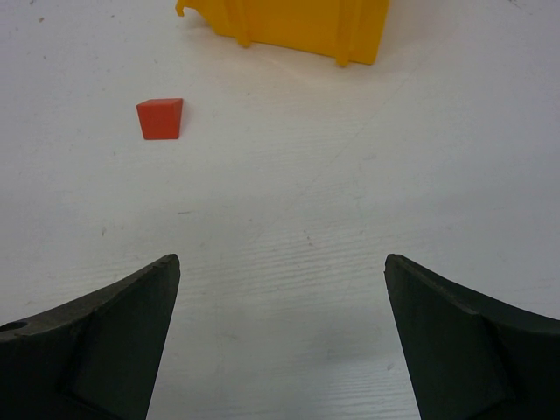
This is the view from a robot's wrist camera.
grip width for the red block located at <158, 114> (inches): 1.3
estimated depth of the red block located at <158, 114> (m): 0.272
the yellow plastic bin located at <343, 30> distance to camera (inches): 10.0
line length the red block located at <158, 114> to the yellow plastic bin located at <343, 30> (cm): 15.6
